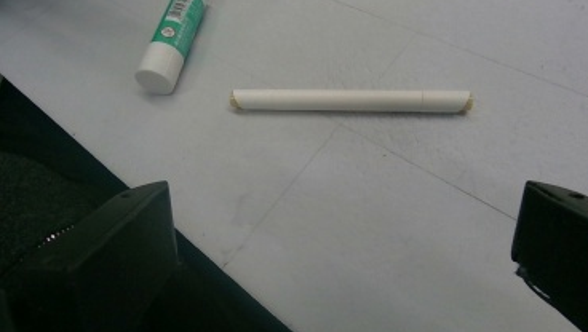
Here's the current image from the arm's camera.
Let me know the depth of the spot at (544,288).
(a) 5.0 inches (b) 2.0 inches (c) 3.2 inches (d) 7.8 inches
(c) 3.2 inches
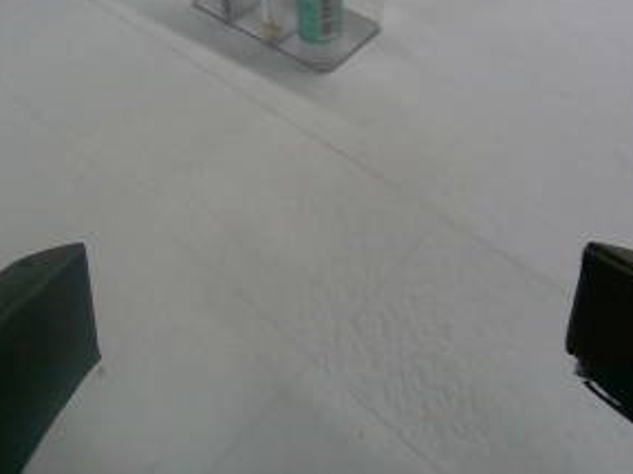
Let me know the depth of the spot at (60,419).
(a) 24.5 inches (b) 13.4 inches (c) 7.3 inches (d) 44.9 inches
(c) 7.3 inches
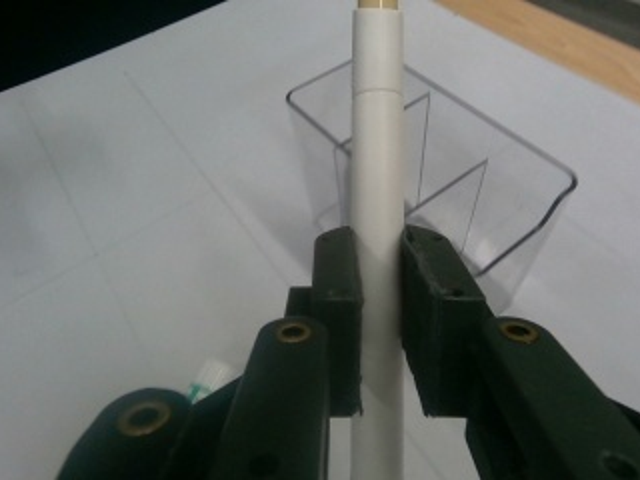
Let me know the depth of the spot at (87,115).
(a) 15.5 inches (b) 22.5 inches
(a) 15.5 inches
